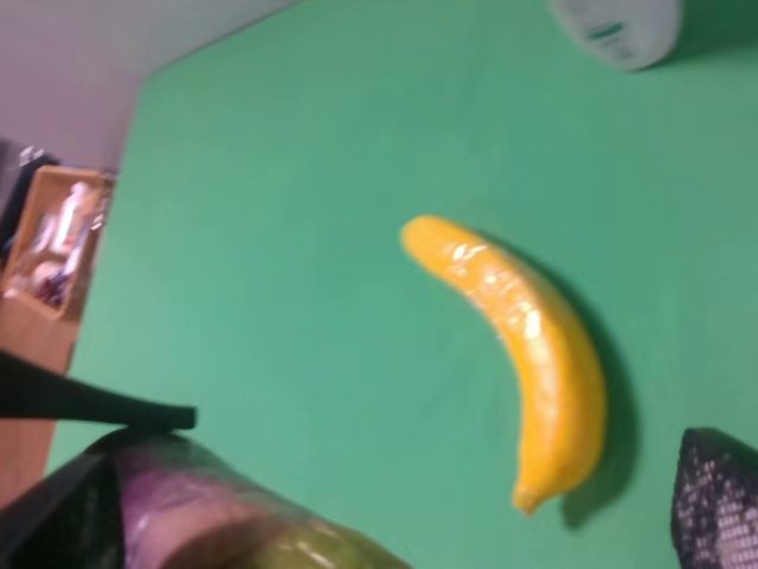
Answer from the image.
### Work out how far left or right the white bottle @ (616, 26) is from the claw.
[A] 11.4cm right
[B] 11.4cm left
[A]

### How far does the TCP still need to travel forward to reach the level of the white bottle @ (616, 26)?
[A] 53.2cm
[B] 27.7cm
[B]

